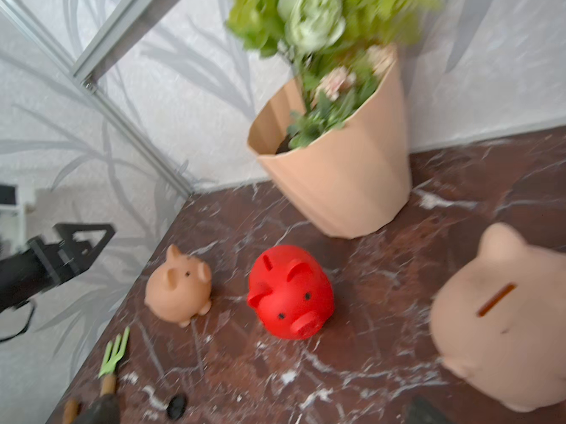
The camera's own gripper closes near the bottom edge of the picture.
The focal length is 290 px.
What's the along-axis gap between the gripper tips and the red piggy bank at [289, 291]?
~20.5 centimeters.
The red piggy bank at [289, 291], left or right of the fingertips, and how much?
Right: 3.1 centimeters.
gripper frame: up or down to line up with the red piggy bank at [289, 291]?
Down.
